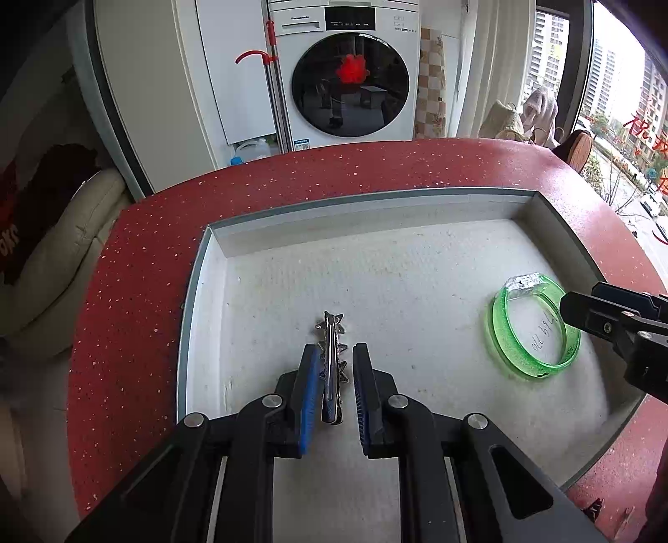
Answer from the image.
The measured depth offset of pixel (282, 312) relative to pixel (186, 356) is 4.8 cm.
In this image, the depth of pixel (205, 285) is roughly 14.8 cm.
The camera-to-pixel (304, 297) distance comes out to 16.5 cm.
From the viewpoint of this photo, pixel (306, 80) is 76.7 cm away.
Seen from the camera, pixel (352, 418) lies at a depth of 12.0 cm.
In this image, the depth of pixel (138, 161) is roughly 59.5 cm.
